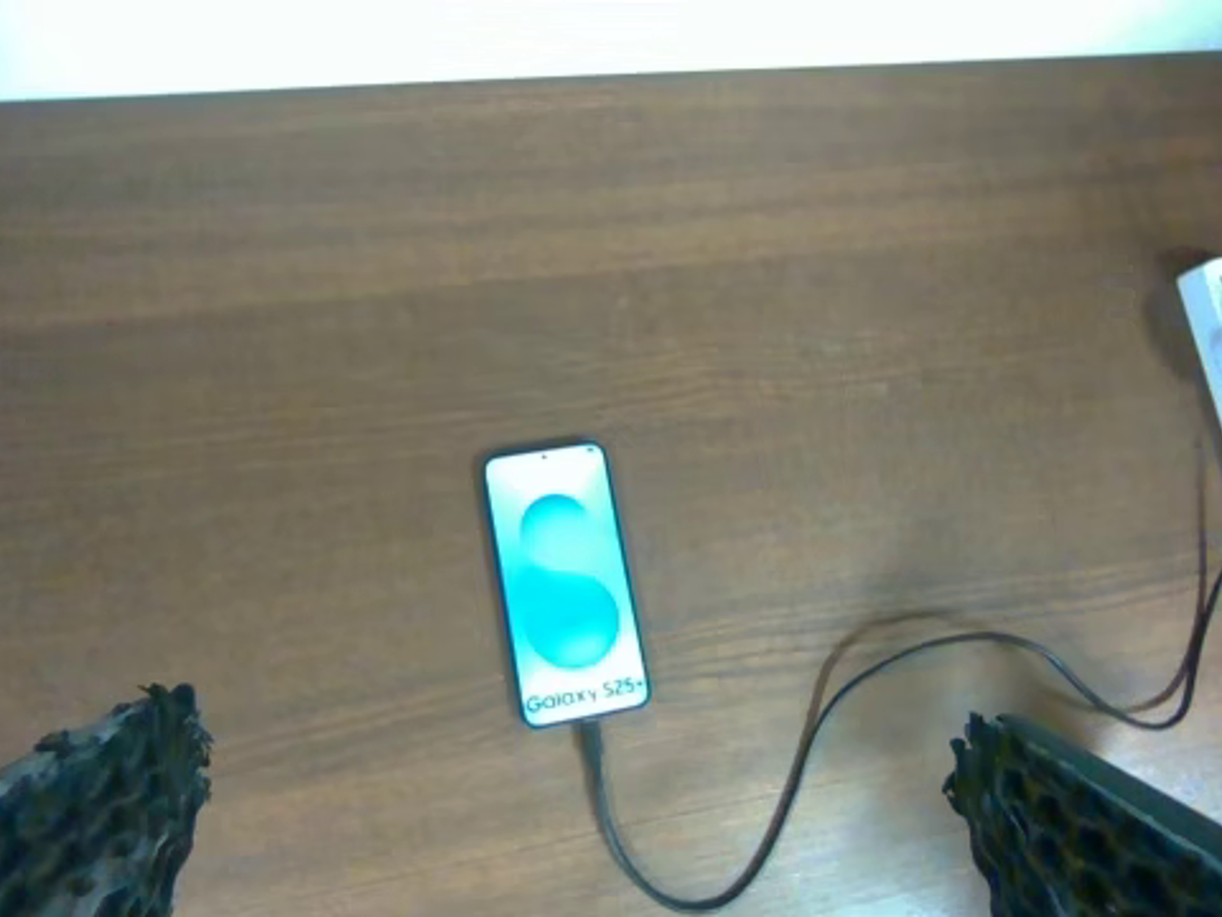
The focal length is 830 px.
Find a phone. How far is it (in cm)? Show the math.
Pixel: (548, 485)
Edges: (539, 450), (588, 716)
Size in pixels = √((588 − 539)² + (716 − 450)²) = 270 px
Real size ≈ 15.7 cm
Distance = focal length × real size / size in pixels = 830 × 15.7 / 270 = 48.3 cm
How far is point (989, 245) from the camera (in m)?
0.601
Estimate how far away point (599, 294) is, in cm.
54.1
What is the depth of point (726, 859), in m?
0.474
